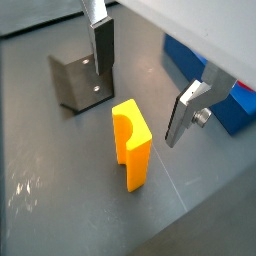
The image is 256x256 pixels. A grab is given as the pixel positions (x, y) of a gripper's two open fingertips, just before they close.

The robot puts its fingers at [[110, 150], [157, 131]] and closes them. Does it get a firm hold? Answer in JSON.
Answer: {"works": true}

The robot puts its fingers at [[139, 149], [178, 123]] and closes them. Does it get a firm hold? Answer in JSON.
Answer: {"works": false, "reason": "finger_hits_object"}

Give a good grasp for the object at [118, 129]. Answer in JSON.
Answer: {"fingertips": [[114, 149], [150, 128]]}

